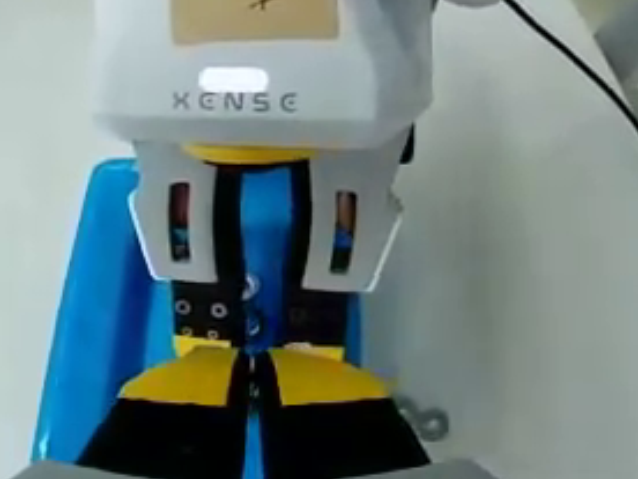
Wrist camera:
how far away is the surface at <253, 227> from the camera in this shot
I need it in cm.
25.5 centimetres
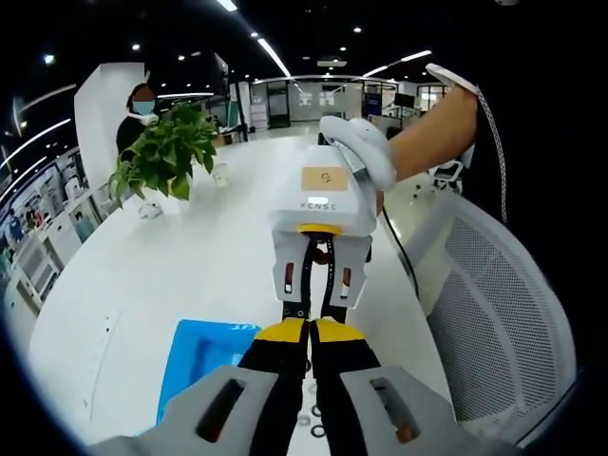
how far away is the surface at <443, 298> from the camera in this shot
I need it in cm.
27.7 centimetres
